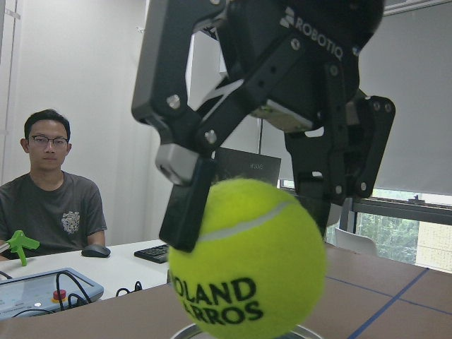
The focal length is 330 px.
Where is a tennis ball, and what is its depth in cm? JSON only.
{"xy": [248, 282], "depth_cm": 12.2}
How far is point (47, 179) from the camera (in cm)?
146.0
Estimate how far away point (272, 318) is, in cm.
12.9
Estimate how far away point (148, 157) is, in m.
2.567
